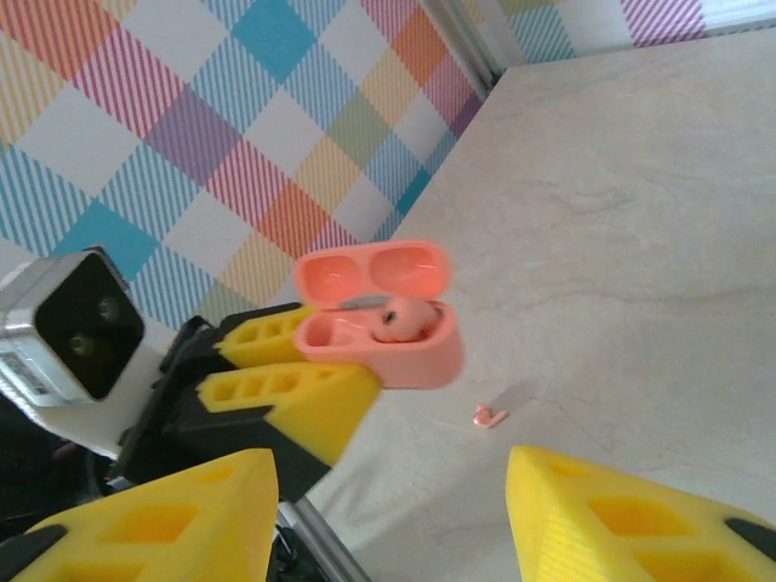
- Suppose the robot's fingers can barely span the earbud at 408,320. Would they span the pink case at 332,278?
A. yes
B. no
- B
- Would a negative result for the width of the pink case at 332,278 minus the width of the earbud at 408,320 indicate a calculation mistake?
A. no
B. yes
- B
